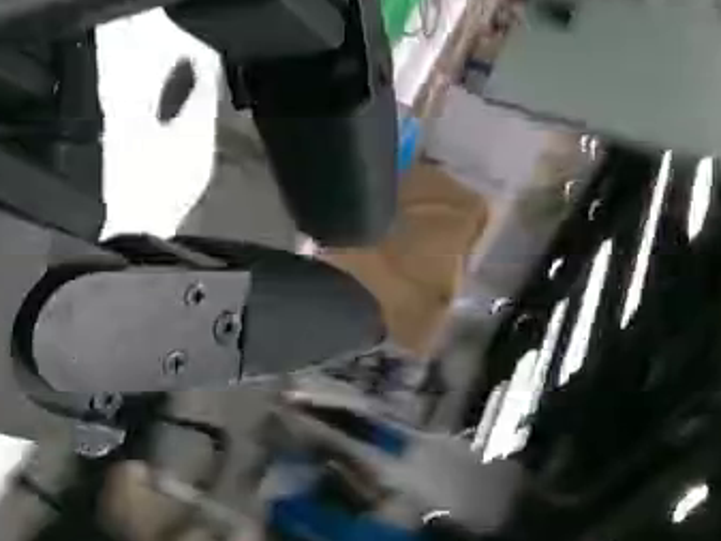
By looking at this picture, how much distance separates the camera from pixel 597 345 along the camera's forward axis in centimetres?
446.1

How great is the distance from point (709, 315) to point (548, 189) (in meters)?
1.03

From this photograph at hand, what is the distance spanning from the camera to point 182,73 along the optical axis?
0.66 m

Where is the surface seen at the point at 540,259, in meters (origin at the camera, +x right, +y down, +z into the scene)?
(0.961, -0.068, 4.751)

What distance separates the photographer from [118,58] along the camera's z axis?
1.749ft

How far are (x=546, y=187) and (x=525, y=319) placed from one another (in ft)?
2.40

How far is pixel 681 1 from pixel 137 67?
3.547ft

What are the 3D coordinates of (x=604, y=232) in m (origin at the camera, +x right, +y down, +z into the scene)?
(1.248, -0.211, 4.552)

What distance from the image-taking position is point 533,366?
462.7cm

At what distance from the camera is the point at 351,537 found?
13.350ft

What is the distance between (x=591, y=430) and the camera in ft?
14.43

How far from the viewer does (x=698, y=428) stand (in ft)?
12.56

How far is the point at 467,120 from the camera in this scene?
14.333 feet

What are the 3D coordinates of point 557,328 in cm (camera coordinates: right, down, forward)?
(101.1, 29.2, 460.8)

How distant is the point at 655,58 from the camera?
52.34 inches
